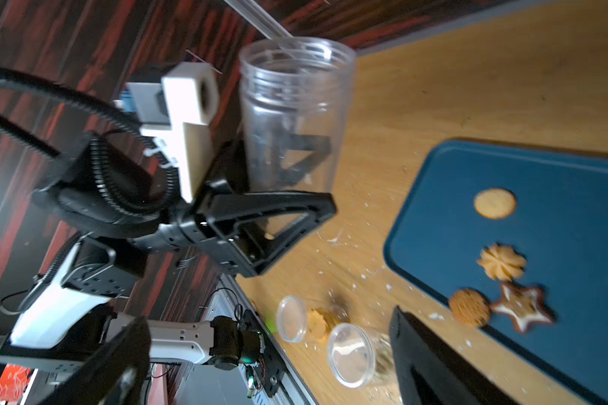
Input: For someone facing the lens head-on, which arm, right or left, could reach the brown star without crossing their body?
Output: Left
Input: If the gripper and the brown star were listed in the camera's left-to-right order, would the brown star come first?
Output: No
